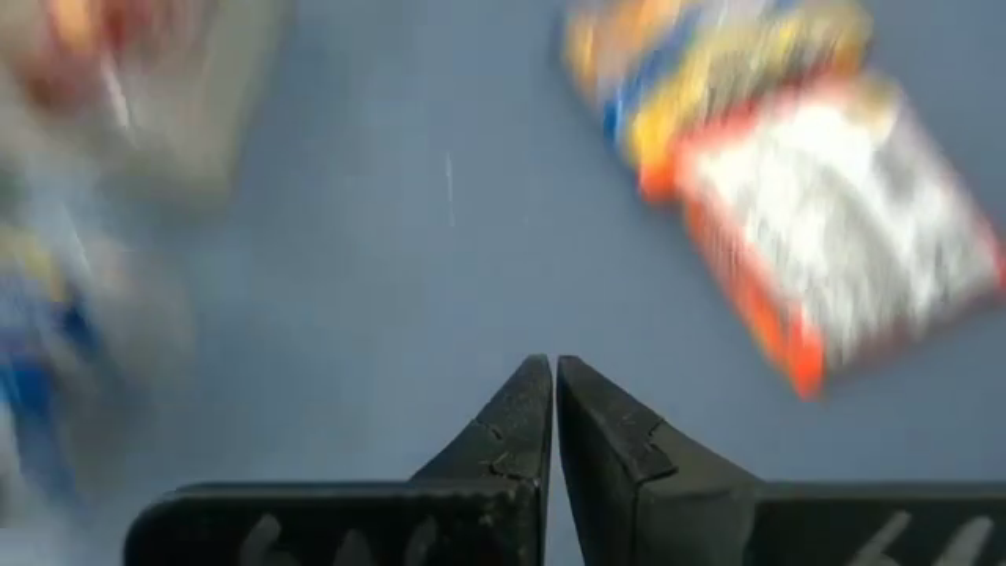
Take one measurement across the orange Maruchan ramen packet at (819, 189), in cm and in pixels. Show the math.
Physical size ~ 13.4 cm
Endpoints: (773, 100), (900, 343)
Size in pixels = sqrt((900 - 773)**2 + (343 - 100)**2) = 274 px
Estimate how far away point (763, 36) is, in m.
0.253
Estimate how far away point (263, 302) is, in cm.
29.4
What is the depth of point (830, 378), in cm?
24.6
